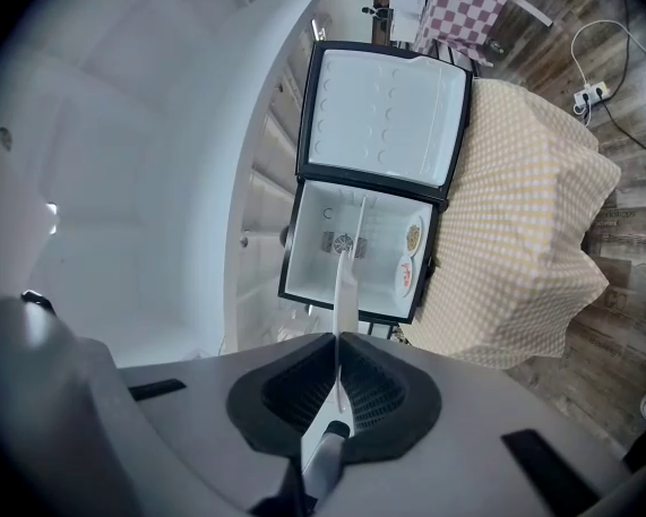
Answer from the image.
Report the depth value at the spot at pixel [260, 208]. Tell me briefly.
It's roughly 408.6 cm from the lens.

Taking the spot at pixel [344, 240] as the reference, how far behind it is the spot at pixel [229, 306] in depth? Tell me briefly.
About 94.8 cm.

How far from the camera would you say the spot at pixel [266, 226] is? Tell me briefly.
Approximately 444.3 cm.

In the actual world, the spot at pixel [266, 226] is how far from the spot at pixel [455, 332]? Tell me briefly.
~461.4 cm

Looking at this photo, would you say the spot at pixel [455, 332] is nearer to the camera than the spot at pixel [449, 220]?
yes

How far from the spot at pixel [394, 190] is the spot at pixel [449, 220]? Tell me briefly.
They're about 19.5 cm apart.

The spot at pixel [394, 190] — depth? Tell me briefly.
That's 45.3 cm.

